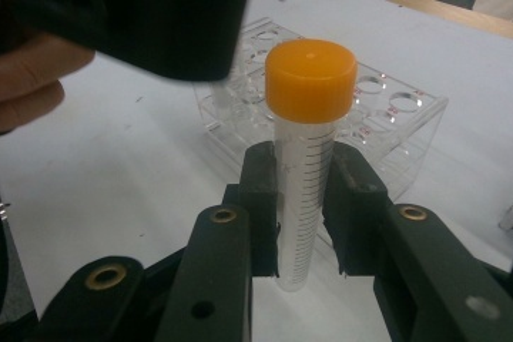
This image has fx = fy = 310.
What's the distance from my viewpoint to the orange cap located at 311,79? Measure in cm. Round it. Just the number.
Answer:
6
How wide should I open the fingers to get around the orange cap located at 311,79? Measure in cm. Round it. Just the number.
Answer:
2
